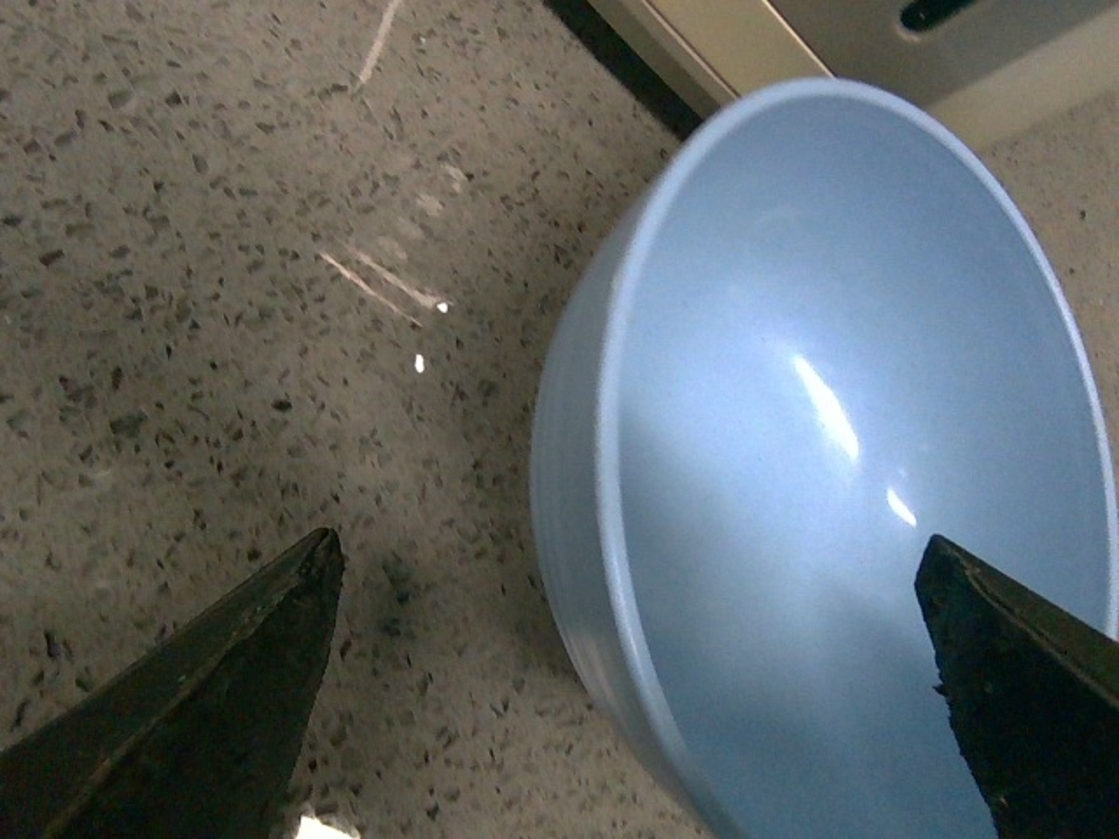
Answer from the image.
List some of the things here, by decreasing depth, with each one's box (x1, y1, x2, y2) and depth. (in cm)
light blue bowl: [532, 80, 1117, 839], 16.7 cm
beige plastic appliance: [591, 0, 1119, 147], 12.6 cm

